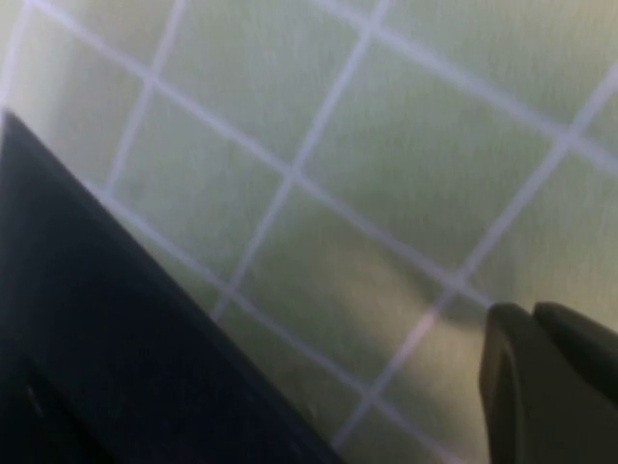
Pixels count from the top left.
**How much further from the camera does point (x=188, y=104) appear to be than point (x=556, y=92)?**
~38 millimetres

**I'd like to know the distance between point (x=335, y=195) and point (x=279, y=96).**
~29 millimetres

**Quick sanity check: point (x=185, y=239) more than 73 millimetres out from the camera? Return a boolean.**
true

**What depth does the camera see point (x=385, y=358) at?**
~151 millimetres

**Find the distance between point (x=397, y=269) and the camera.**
~145 millimetres

